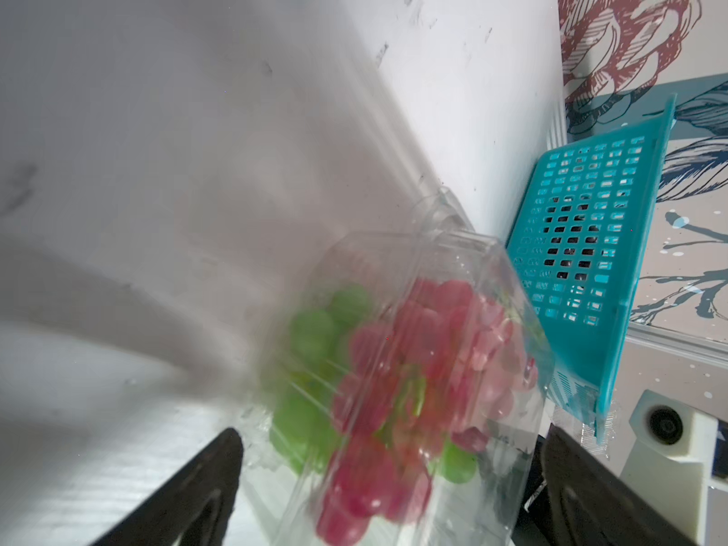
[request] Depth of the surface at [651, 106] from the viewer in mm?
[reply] 351 mm.
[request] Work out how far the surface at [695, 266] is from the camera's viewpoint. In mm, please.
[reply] 516 mm.
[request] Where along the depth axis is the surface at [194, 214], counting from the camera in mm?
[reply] 99 mm.
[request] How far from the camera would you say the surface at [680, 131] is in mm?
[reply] 357 mm.
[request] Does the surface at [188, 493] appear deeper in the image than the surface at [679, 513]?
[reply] No.
